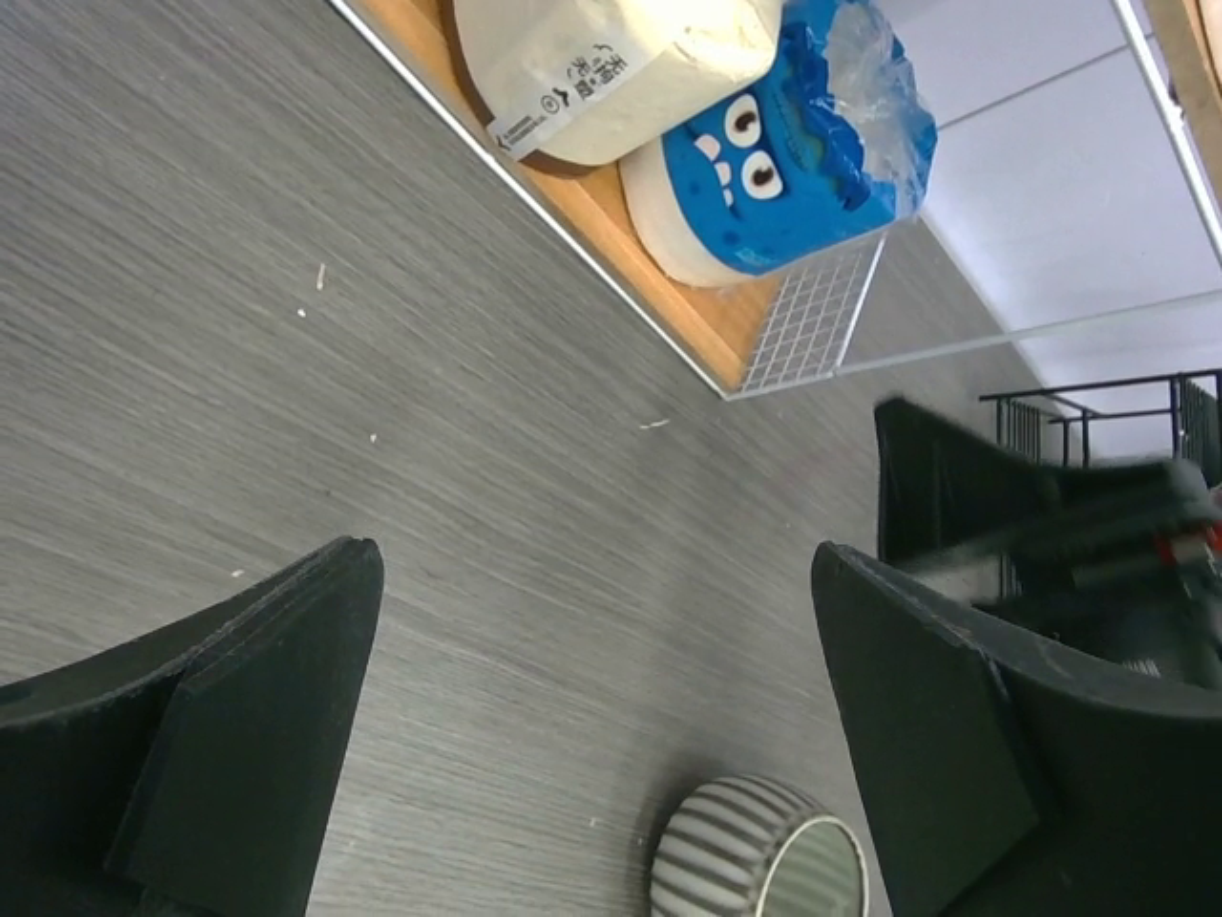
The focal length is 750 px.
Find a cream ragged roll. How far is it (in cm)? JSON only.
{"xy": [583, 81], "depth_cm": 28.6}
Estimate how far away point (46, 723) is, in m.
0.061
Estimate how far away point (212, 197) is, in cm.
27.5
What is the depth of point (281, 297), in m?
0.288
